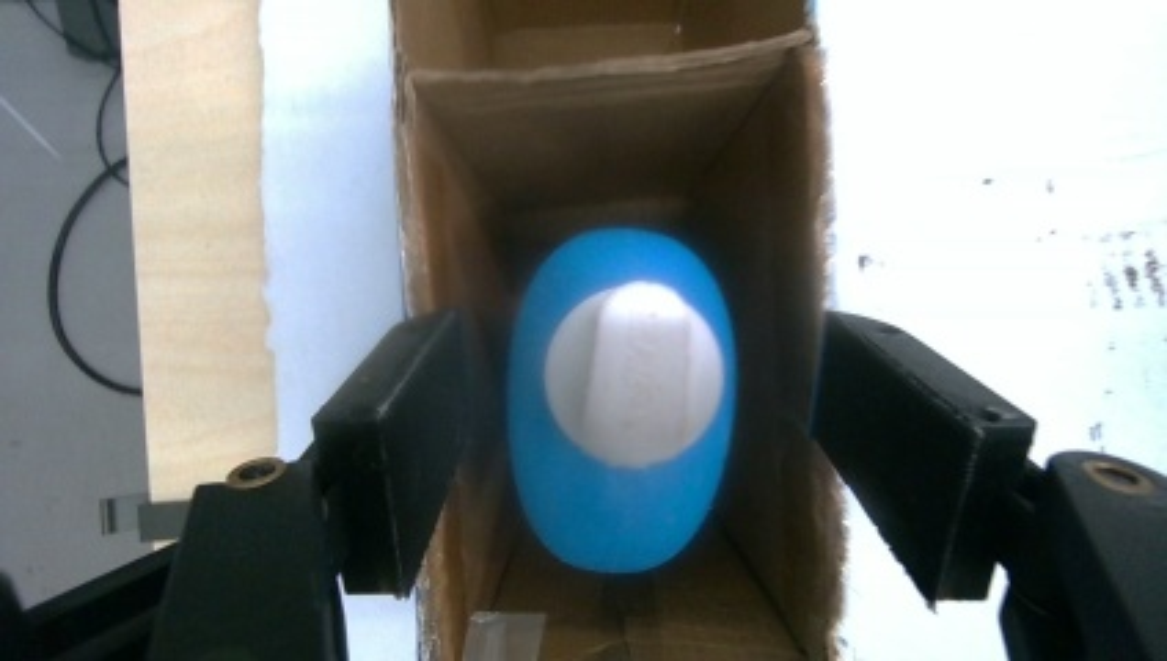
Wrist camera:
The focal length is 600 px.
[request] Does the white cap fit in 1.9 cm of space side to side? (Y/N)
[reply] N
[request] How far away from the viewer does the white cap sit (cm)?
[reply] 10.2 cm
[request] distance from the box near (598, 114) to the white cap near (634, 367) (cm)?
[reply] 9.1 cm
